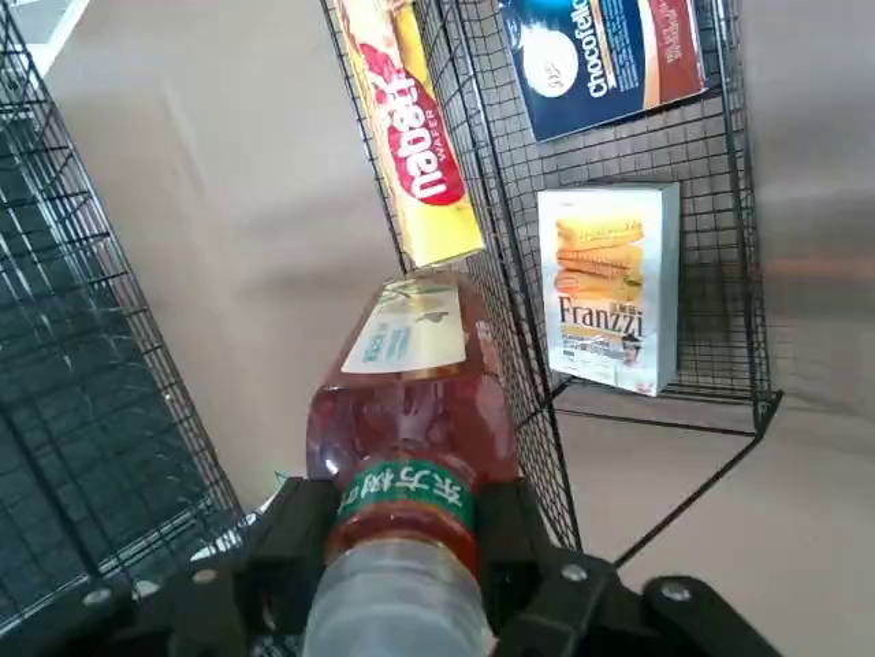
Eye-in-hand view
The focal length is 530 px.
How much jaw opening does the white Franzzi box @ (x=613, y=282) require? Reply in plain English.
Something like 10 cm.
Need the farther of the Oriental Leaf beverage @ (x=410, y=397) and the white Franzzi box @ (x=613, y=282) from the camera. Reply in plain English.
The white Franzzi box.
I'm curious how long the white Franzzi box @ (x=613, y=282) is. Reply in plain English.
That's around 16 cm.
